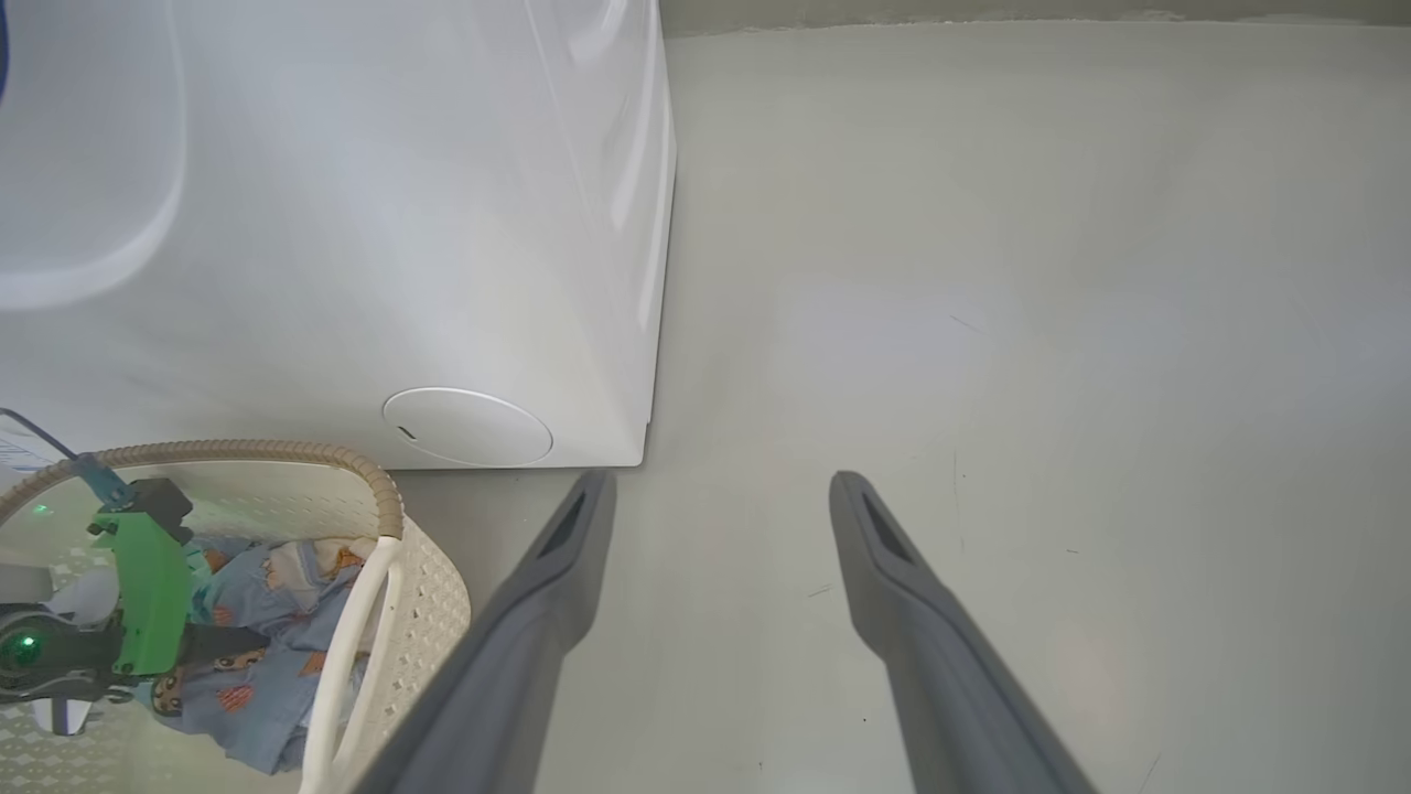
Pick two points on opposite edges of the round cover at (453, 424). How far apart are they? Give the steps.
Real size ≈ 10.5 cm
Edges: (382, 407), (550, 449)
Apparent size = √((550 − 382)² + (449 − 407)²) = 173 px
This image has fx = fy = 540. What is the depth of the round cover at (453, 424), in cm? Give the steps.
Depth = focal length × real size ÷ apparent size = 540 × 10.5 ÷ 173 = 32.8 cm
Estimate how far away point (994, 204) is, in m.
0.549
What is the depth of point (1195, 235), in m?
0.497
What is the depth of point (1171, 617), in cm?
31.7
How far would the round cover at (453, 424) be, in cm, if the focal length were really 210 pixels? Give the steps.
Depth = focal length × real size ÷ apparent size = 210 × 10.5 ÷ 173 = 12.7 cm
